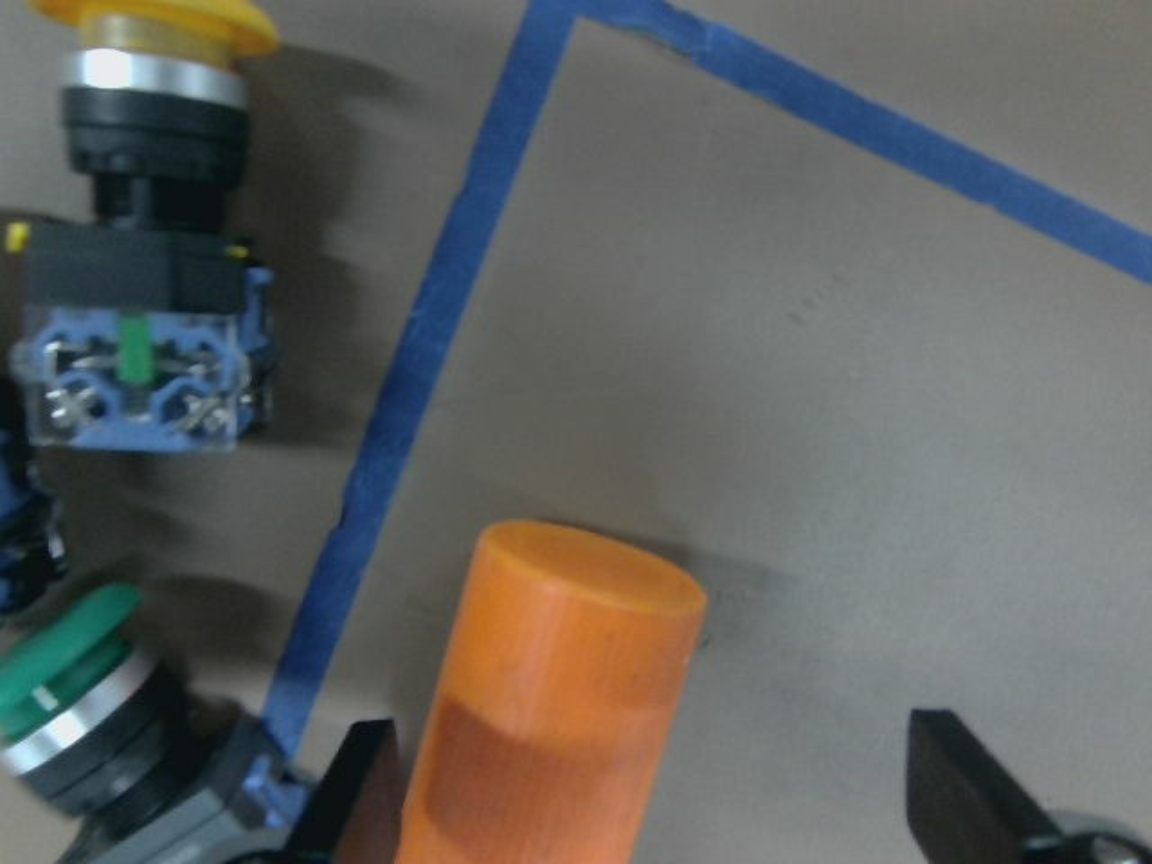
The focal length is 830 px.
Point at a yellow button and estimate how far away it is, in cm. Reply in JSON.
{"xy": [146, 218], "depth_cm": 14.5}
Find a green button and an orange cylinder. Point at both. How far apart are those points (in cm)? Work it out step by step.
Green button: pixel (74, 695), depth: about 14.6 cm
Orange cylinder: pixel (548, 695), depth: about 14.7 cm
Gap across the image: about 8.3 cm
Depth gap = 14.7 - 14.6 = 0.1 cm
Straight-line distance = sqrt(gap across the image^2 + depth gap^2) = sqrt(8.3^2 + 0.1^2) = 8.3 cm
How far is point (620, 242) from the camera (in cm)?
18.0
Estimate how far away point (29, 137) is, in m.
0.166
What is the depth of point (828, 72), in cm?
18.1
